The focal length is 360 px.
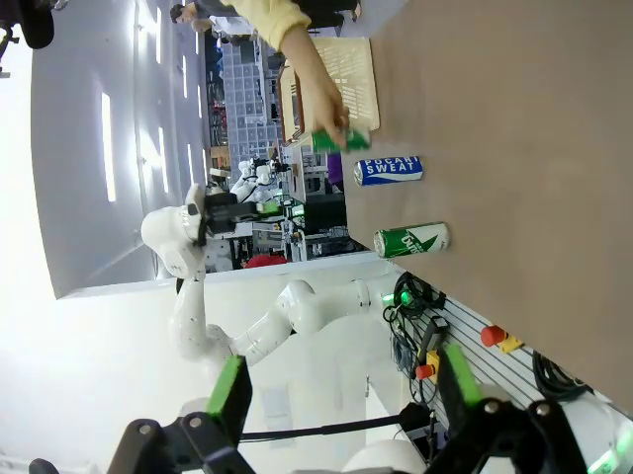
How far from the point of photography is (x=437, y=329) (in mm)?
902

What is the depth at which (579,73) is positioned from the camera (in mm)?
285

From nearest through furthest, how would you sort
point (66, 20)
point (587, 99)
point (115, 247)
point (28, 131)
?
1. point (587, 99)
2. point (28, 131)
3. point (66, 20)
4. point (115, 247)

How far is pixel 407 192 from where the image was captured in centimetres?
77.9

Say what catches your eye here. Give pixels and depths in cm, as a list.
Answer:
- cans (388, 171): 68.8 cm

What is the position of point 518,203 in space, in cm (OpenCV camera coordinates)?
(27.6, -5.5, 43.5)

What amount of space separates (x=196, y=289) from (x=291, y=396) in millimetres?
1644

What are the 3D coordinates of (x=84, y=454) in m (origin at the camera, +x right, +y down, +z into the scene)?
(-1.822, 1.653, 2.018)

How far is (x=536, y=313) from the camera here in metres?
0.417

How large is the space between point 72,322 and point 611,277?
247.8 centimetres

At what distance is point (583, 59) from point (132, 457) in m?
0.478

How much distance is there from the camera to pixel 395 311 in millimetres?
1100

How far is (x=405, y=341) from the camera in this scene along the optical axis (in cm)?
112.9

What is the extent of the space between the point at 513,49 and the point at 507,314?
1.253 feet

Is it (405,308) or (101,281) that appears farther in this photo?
(101,281)

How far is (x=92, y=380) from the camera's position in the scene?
192.3 cm

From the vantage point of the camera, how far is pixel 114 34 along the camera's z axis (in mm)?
2942
